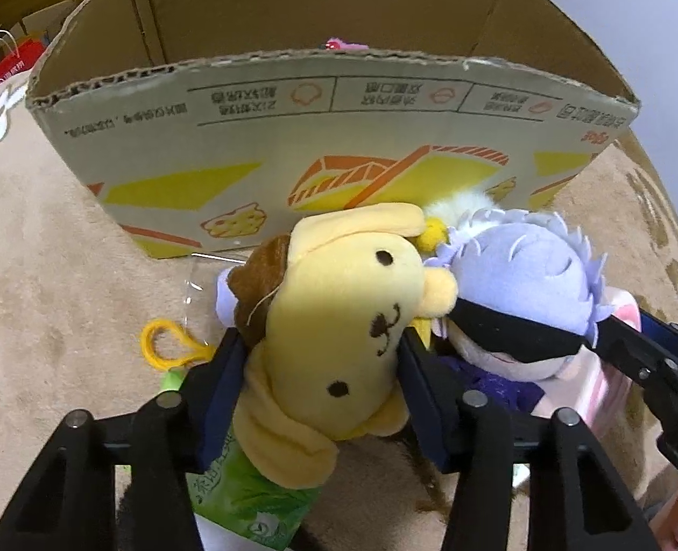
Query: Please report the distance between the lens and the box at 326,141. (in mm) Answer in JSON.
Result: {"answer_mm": 94}
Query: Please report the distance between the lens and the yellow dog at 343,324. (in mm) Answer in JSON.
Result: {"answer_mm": 106}
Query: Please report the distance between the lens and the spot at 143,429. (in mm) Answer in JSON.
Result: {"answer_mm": 64}
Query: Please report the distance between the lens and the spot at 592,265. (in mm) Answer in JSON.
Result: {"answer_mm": 105}
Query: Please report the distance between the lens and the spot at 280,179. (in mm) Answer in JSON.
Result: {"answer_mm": 109}
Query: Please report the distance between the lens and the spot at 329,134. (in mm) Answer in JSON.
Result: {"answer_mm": 90}
